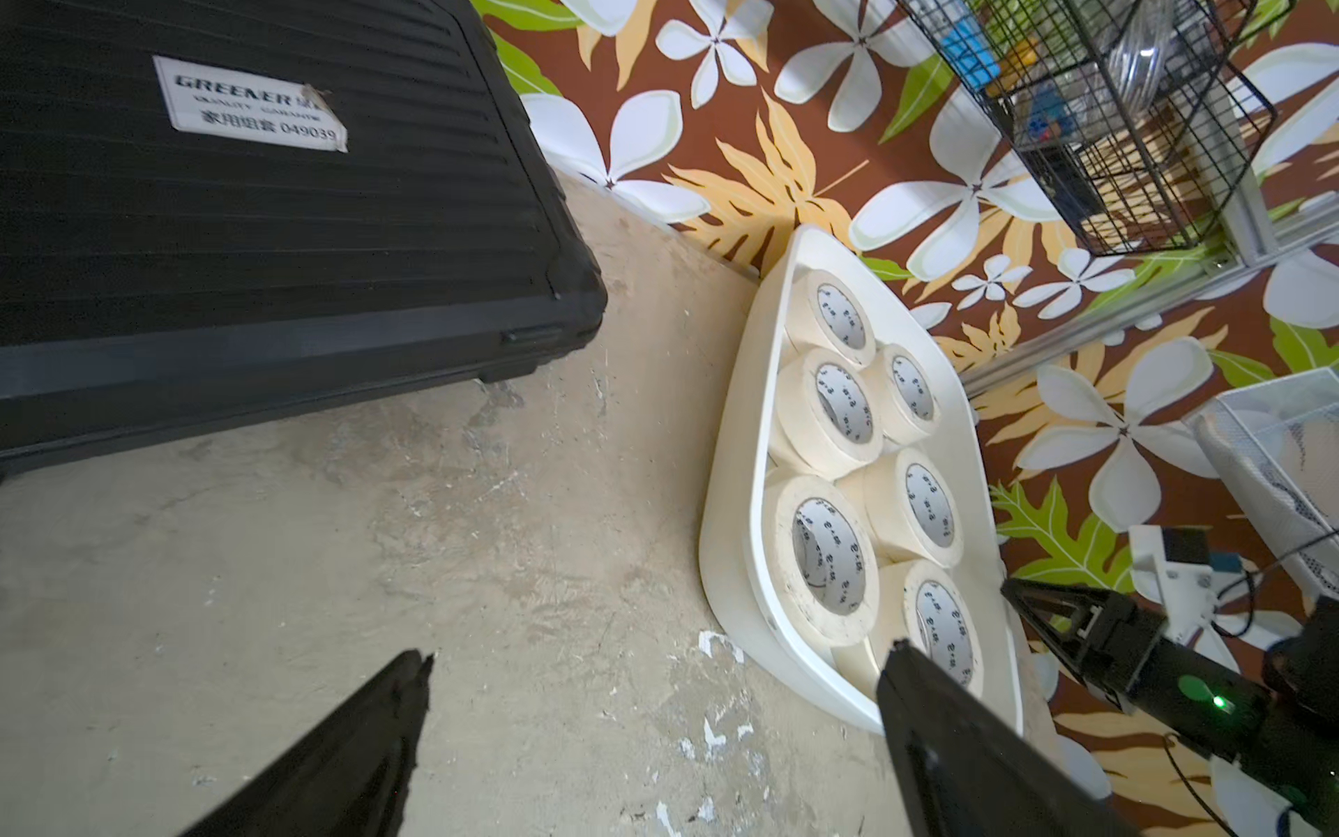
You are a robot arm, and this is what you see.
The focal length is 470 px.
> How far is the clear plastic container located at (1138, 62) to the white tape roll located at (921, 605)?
around 0.391 m
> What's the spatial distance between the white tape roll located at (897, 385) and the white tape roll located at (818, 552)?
around 0.224 m
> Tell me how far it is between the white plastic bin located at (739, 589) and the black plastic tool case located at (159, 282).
around 0.325 m
